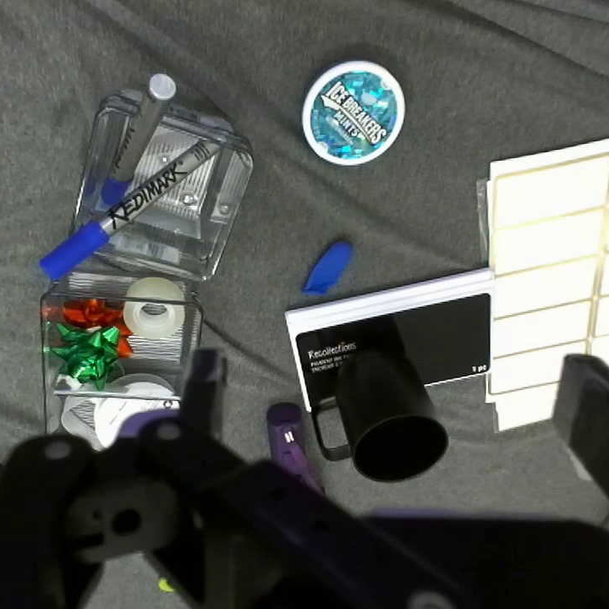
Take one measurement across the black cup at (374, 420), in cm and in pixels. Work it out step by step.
Actual size: about 11.8 cm
Opposite edges: (345, 360), (402, 479)
Size in pixels = sqrt((402 - 345)^2 + (479 - 360)^2) = 132 px
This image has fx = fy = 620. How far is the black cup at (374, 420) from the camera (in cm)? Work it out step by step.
Depth = focal length * actual size / size in pixels = 620 * 11.8 / 132 = 55.4 cm
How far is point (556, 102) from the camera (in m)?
0.495
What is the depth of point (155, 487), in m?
0.109
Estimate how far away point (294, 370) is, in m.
0.624
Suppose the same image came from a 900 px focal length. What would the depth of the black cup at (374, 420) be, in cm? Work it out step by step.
Depth = focal length * actual size / size in pixels = 900 * 11.8 / 132 = 80.5 cm
